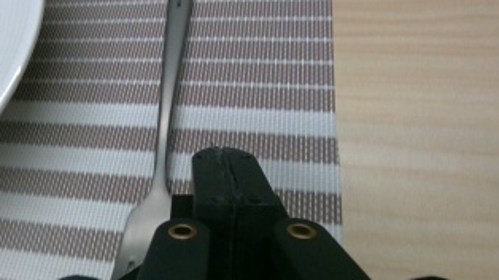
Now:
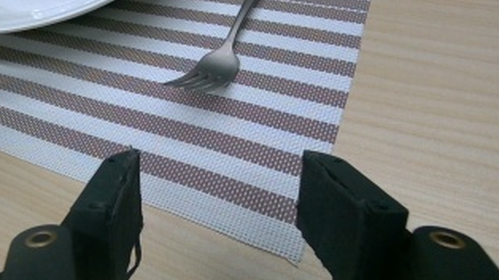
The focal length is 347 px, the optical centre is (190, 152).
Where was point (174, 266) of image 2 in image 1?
out of view
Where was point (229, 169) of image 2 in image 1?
out of view
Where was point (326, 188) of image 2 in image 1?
on the gripper
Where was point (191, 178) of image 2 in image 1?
out of view
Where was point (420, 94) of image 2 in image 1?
[441, 237]
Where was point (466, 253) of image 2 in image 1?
on the gripper
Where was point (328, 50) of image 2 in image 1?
[295, 172]
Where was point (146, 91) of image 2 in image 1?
out of view
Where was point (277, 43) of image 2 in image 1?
hidden
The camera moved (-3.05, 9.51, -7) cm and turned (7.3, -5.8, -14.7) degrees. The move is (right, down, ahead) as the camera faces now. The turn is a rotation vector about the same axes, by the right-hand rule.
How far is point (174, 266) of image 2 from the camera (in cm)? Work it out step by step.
Same point in image 1: out of view, so can't triangulate
Depth by eye ≈ 14.3 cm
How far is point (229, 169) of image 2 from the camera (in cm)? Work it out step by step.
Same point in image 1: out of view, so can't triangulate
Depth by eye ≈ 16.3 cm
